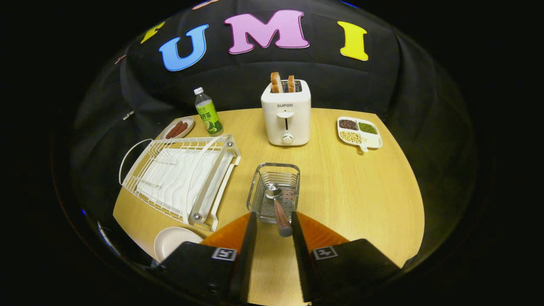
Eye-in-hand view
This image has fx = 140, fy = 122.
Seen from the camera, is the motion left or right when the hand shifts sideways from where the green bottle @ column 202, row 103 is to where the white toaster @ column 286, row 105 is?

right

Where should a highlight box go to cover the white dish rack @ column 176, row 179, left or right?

left

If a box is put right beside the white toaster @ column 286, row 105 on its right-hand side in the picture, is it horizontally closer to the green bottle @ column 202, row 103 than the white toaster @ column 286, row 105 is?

no

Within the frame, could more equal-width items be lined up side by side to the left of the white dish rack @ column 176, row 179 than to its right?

no

